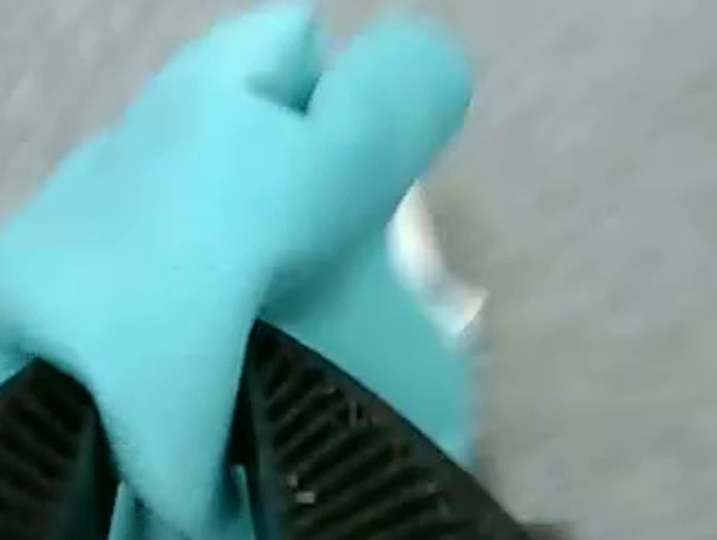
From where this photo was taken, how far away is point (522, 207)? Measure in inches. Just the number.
15.3
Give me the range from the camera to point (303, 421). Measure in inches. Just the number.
4.3
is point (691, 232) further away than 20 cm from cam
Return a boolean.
True
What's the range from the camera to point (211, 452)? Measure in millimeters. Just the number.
122
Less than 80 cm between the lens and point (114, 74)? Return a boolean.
True
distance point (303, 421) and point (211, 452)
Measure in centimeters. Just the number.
1.8
